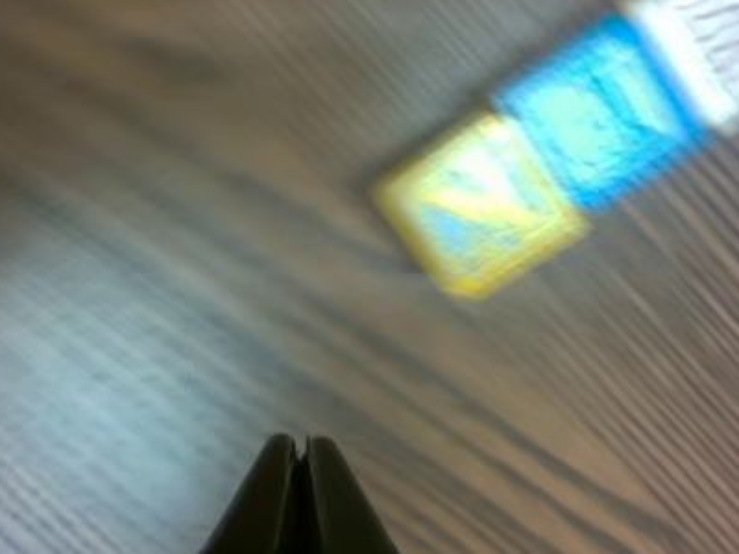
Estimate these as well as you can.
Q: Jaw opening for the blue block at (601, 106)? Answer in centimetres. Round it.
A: 3
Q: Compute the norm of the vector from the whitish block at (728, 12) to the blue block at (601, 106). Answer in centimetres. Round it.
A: 3
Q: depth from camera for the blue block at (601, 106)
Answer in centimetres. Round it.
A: 12
